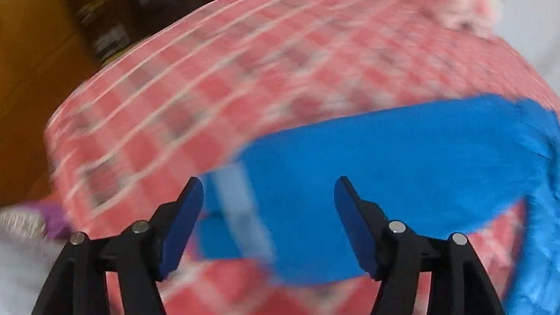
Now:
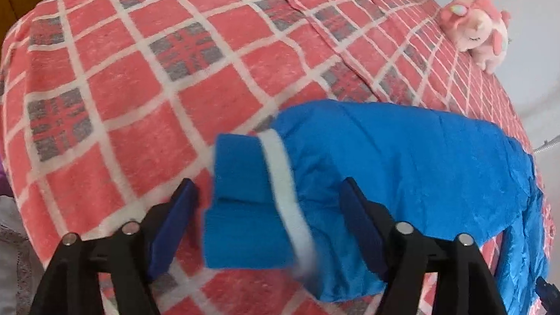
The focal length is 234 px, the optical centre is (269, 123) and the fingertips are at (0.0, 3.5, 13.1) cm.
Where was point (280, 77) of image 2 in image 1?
[251, 118]
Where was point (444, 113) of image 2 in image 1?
[421, 104]
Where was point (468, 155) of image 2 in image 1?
[453, 139]
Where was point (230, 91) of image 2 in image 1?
[215, 137]
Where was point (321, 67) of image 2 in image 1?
[287, 100]
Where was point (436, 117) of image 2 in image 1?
[405, 114]
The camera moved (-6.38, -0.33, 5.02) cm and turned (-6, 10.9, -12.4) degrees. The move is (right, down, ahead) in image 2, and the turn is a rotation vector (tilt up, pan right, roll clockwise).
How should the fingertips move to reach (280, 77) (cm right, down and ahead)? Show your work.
Match in image 1: (251, 118)
Lens distortion: small
With the camera's turn undone = (251, 118) rotated by (6, -10.9, 12.4) degrees = (209, 84)
Disparity in x = 209 - 280 = -71 px
Pixels from centre = 209 - 269 = -60 px
Depth = (focal length · move right - pixels from centre · move ahead) / disparity = (234 · (-6.38) - (-60) · 5.02) / (-71) = (-1492.92 - (-301.2)) / (-71) = -1191.72 / (-71) = 16.8 cm
Right of the camera = (x - centre x) · depth / focal length = (280 - 269) · 16.8 / 234 = 0.8 cm
Down from the camera = (y - centre y) · depth / focal length = (77 - 123) · 16.8 / 234 = -3.3 cm
From the fingertips = (right, down, depth) - fingertips = (0.8, -3.3, 16.8) - (0.0, 3.5, 13.1) = (0.8, -6.8, 3.7) cm
Between the fingers? no
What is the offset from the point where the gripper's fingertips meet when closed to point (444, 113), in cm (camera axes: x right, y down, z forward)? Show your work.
Match in image 1: (421, 104)
Lens distortion: too large to triangulate
Estimated depth ≈ 21.3 cm
Right of the camera ≈ 20.0 cm
Down from the camera ≈ -1.2 cm
From the fingertips = (right, down, depth) - fingertips = (20.0, -1.2, 21.3) - (0.0, 3.5, 13.1) = (20.0, -4.7, 8.2) cm
Between the fingers? no
